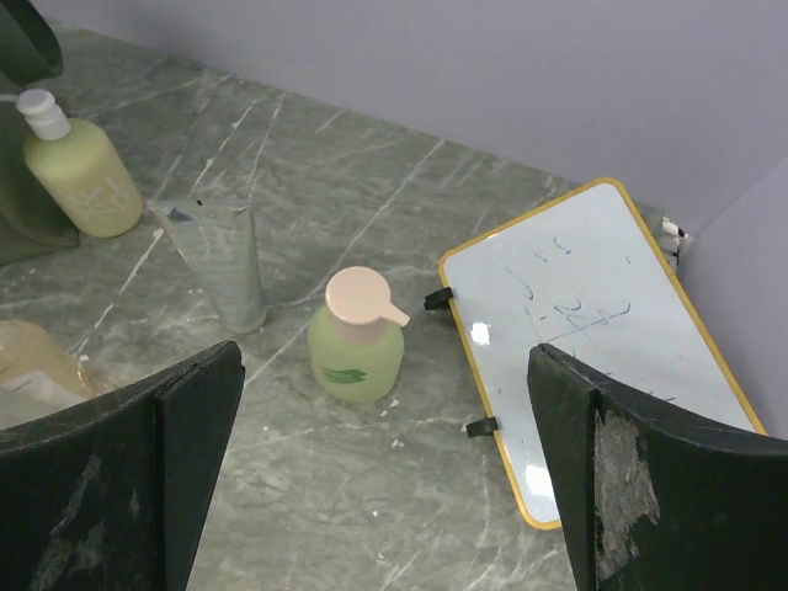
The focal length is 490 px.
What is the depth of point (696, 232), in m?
0.68
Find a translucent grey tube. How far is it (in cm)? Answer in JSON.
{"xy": [212, 234], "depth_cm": 38.8}
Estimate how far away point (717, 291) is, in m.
0.58
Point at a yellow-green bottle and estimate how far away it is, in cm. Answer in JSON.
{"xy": [357, 344], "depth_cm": 38.0}
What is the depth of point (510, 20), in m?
0.52
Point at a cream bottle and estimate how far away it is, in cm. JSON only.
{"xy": [72, 156], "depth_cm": 46.2}
